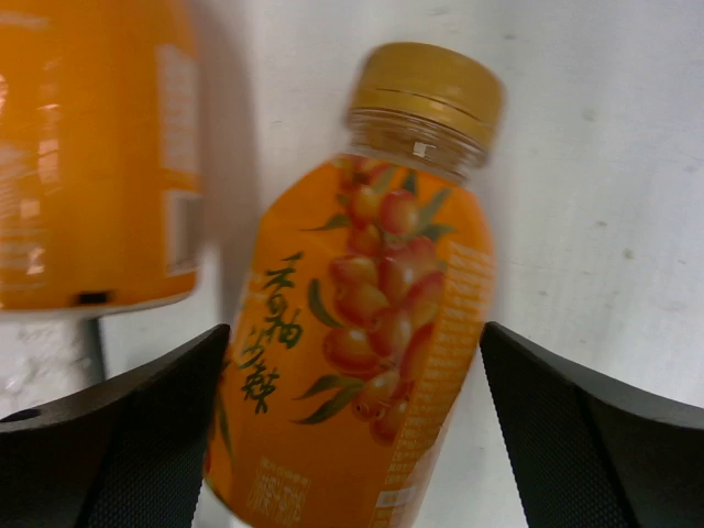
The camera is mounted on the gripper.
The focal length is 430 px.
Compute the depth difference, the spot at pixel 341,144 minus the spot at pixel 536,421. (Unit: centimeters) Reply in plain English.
3.4 centimetres more distance.
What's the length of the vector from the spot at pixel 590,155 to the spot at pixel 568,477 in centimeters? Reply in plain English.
The distance is about 10.0 centimetres.
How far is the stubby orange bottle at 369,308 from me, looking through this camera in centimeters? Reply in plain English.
Somewhere near 9.7 centimetres.
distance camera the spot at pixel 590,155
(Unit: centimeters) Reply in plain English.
13.9 centimetres from the camera.
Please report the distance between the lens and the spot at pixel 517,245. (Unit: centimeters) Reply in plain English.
It's roughly 14.8 centimetres from the lens.
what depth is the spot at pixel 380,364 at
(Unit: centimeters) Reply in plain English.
Close to 9.7 centimetres.
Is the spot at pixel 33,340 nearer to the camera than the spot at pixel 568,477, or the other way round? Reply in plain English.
The spot at pixel 568,477, by the look of it.
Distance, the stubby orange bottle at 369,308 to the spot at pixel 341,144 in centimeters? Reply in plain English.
It's about 6.4 centimetres.
